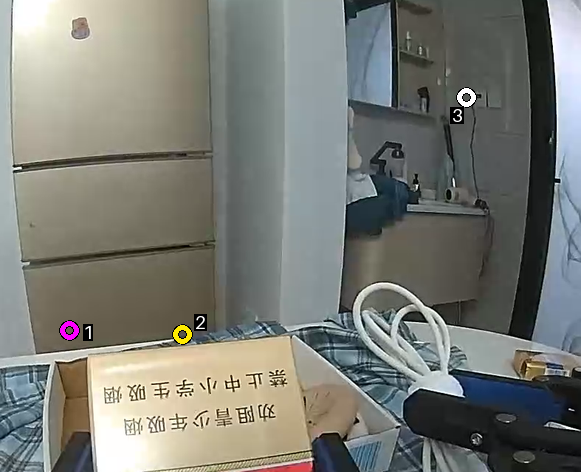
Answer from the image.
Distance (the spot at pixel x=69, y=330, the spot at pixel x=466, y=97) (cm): 209.6
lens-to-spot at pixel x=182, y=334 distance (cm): 123.3
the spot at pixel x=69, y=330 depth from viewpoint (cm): 107.1
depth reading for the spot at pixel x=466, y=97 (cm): 215.8
